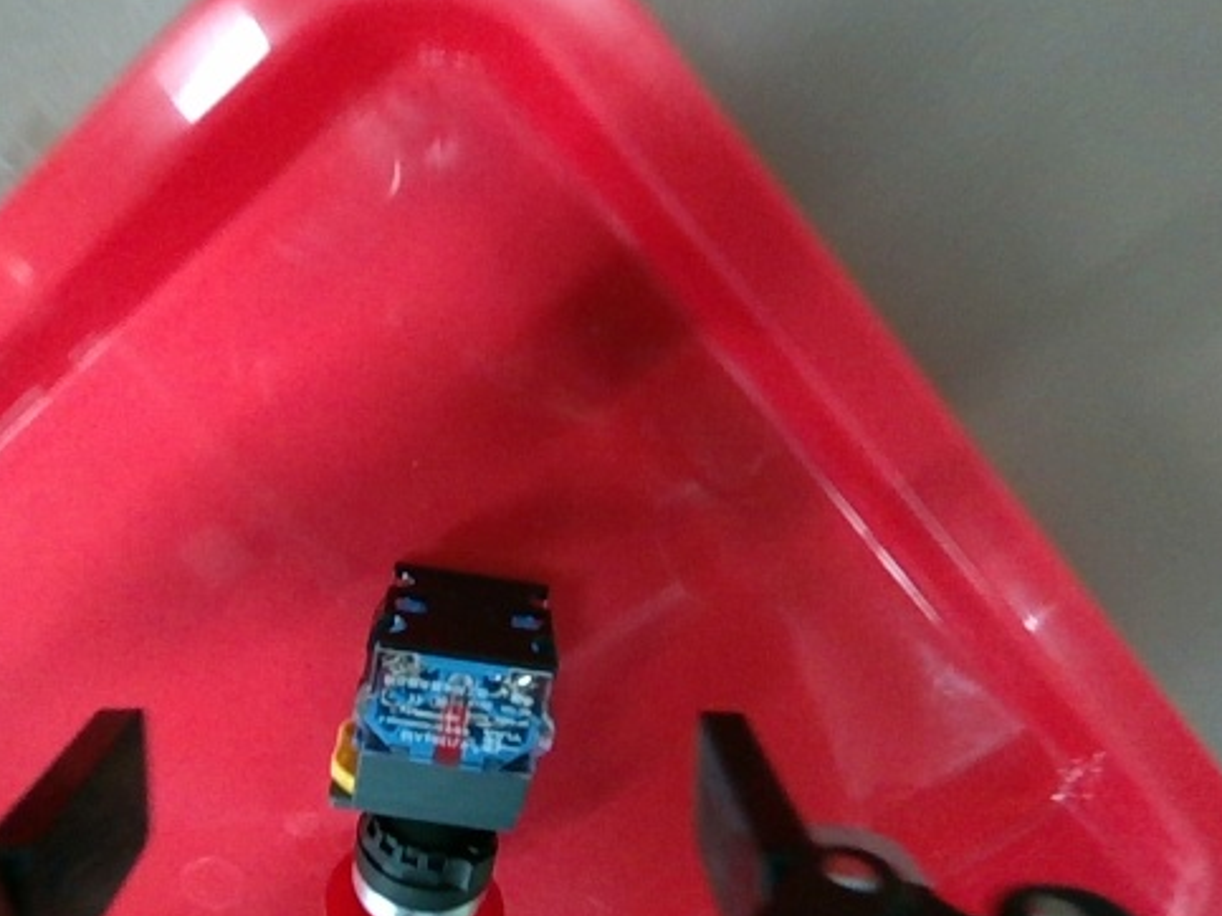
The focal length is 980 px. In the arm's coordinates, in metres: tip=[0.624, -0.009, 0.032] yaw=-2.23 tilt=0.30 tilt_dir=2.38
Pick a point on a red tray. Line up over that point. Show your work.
Red tray: at (755, 332)
Going straight down, the gripper lands at: (430, 691)
Offset right in the image: about 0.055 m
Offset up in the image: about 0.063 m
Image right, in the arm's axes = (cos(yaw), sin(yaw)) = (cos(-2.23), sin(-2.23)) = (-0.612, -0.790)
Image up, in the arm's axes = (-sin(yaw), cos(yaw)) = (0.790, -0.612)
Move = offset right * image right + offset up * image up = 0.055 * (-0.612, -0.790) + 0.063 * (0.790, -0.612) = (0.016, -0.082) m
Goal = tip + move = (0.624, -0.009) + (0.016, -0.082) = (0.640, -0.091) m
Length of the move = sqrt(0.016^2 + (-0.082)^2) = 0.084 m
Lined up before moving (within 0.02 m)? 0.084 >= 0.02, so no
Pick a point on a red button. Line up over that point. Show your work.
Red button: at (456, 724)
Going straight down, the gripper lands at: (430, 691)
Offset right in the image: about 0.004 m
Offset up in the image: about -0.007 m
Image right, in the arm's axes = (cos(yaw), sin(yaw)) = (cos(-2.23), sin(-2.23)) = (-0.612, -0.790)
Image up, in the arm's axes = (-sin(yaw), cos(yaw)) = (0.790, -0.612)
Move = offset right * image right + offset up * image up = 0.004 * (-0.612, -0.790) + (-0.007) * (0.790, -0.612) = (-0.008, 0.001) m
Goal = tip + move = (0.624, -0.009) + (-0.008, 0.001) = (0.616, -0.008) m
Length of the move = sqrt((-0.008)^2 + 0.001^2) = 0.008 m
Lined up before moving (within 0.02 m)? 0.008 < 0.02, so yes
